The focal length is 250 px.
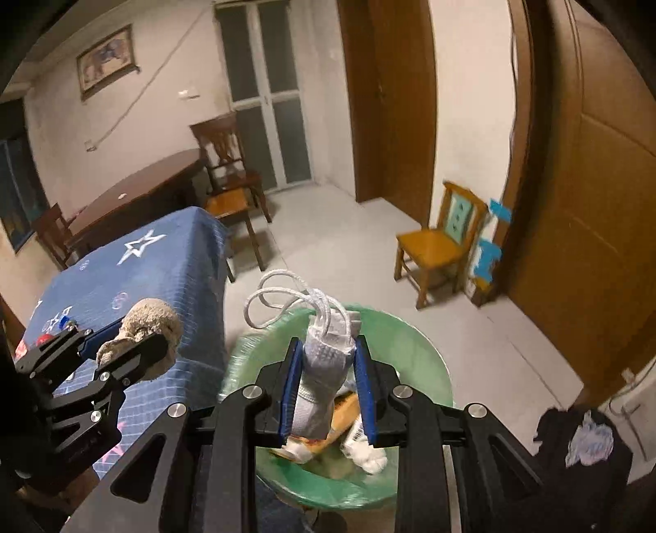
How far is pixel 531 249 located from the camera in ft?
3.077

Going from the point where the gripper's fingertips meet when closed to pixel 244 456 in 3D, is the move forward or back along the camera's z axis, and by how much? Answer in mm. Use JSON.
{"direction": "back", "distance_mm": 78}

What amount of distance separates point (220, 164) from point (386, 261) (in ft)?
5.351

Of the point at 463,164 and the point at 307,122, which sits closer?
the point at 463,164

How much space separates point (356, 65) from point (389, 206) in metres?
1.224

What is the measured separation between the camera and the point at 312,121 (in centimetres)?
208.9

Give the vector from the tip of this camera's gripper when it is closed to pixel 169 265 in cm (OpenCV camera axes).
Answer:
(-32.4, -6.5, 31.2)

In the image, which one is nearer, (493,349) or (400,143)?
(493,349)

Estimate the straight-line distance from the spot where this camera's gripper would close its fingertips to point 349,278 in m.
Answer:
1.335

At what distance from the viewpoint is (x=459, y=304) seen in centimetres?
122.5

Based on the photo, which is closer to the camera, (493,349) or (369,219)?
(493,349)

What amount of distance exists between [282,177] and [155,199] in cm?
162.4

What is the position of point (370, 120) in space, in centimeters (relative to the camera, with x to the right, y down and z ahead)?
(34.0, -125.0, 167.8)

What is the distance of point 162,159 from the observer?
1.672 metres

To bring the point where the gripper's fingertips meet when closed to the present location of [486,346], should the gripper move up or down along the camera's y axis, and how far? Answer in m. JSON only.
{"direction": "down", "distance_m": 0.286}

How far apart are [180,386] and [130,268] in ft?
1.233

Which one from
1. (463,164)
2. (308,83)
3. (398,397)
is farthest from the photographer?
(308,83)

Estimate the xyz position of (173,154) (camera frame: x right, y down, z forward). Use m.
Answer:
(-1.364, -1.107, 1.723)

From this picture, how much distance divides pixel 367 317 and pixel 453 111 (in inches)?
42.60

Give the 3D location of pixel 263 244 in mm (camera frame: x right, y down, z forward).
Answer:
(-474, -254, 1803)

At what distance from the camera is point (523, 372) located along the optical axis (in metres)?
0.872

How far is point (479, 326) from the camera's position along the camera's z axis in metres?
1.106

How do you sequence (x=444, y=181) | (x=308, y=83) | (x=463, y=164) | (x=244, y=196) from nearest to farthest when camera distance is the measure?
1. (x=463, y=164)
2. (x=444, y=181)
3. (x=244, y=196)
4. (x=308, y=83)

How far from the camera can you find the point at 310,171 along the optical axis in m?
2.492

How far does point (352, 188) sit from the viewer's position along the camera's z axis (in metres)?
2.139

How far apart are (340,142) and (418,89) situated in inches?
38.97

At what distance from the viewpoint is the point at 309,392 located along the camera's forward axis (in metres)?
0.121
